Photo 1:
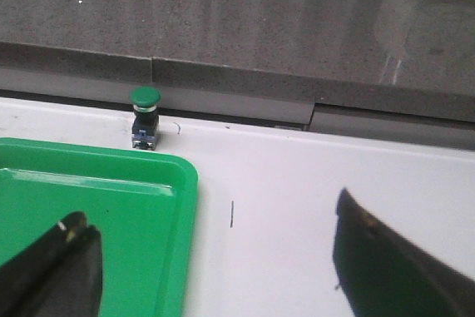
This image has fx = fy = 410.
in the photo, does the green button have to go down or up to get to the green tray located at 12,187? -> down
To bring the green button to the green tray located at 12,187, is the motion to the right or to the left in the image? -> left
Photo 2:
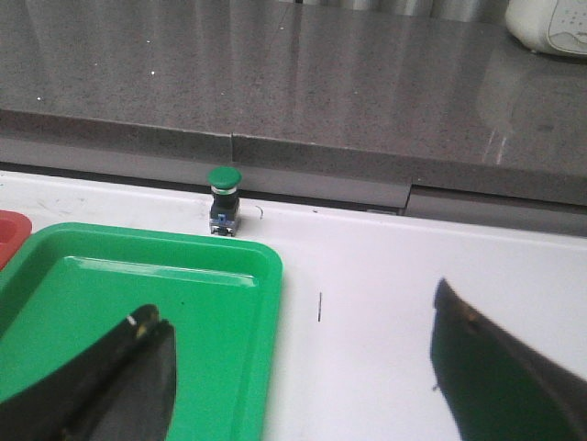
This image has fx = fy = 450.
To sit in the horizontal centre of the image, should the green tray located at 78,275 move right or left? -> right
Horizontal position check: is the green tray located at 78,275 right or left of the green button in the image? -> left
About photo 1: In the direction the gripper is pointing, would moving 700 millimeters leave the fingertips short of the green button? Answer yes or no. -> no
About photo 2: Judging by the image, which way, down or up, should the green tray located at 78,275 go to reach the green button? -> up
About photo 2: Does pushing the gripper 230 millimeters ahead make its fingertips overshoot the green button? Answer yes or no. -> no
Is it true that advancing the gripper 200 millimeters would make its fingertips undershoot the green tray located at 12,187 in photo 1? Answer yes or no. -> yes
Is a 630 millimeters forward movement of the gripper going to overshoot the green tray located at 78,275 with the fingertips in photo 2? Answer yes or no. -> yes
